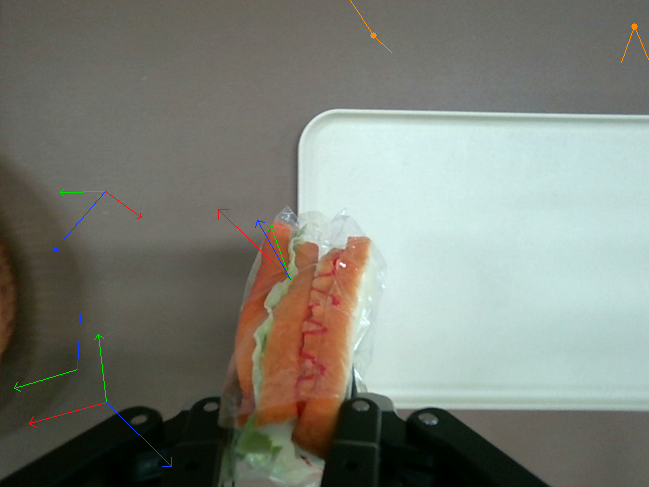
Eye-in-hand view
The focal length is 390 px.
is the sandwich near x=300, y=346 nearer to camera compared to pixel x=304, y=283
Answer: Yep
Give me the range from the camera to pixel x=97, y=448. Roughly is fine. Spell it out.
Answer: Ten centimetres
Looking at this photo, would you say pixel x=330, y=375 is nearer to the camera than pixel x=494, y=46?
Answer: Yep
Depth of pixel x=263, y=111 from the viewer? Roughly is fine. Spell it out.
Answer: Thirty-four centimetres
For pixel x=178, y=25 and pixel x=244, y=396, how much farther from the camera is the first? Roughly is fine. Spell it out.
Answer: Twenty-one centimetres
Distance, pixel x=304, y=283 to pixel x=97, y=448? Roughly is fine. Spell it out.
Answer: Eight centimetres
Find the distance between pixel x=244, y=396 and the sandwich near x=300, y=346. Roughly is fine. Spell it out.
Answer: Two centimetres
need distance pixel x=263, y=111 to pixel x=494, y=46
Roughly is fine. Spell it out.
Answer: Twenty centimetres
